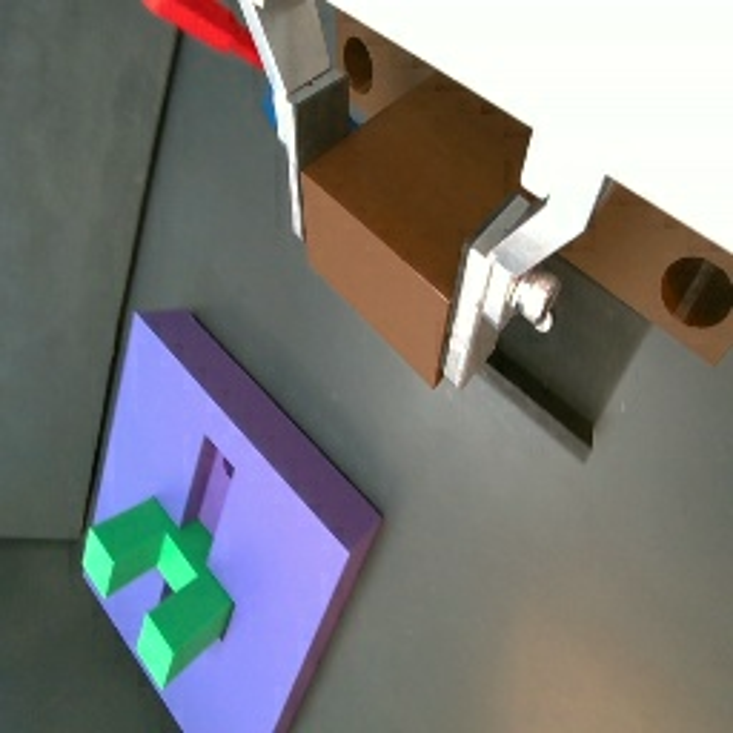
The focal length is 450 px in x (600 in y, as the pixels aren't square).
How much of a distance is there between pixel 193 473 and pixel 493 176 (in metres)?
0.288

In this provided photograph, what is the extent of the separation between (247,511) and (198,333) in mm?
131

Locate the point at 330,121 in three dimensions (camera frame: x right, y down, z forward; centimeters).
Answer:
(-0.9, -6.3, 15.0)

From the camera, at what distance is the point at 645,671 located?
0.260 metres

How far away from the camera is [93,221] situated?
41.1 cm

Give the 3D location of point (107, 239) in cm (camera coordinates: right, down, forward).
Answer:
(-23.7, -9.3, 42.1)

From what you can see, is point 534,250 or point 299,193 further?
point 299,193

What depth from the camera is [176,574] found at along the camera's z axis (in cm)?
36.0

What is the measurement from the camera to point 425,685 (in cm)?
33.2

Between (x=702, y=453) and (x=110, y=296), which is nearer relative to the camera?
(x=702, y=453)

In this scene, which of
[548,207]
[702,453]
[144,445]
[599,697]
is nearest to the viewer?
[548,207]

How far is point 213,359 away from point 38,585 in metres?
0.330

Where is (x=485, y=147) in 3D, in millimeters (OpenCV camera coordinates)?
(46, -60, 162)

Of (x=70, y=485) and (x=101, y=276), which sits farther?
(x=70, y=485)

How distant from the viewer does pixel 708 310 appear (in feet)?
0.491

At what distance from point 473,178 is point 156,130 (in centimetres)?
35.0

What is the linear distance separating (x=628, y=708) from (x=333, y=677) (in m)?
0.216

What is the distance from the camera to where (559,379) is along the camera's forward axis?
0.260 m

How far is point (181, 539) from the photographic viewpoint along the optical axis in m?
0.363

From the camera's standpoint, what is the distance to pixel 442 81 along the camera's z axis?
0.184 m

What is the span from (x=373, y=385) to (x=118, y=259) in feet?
0.910

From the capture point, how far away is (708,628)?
0.796ft

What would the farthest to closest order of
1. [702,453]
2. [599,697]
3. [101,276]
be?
[101,276] > [599,697] > [702,453]
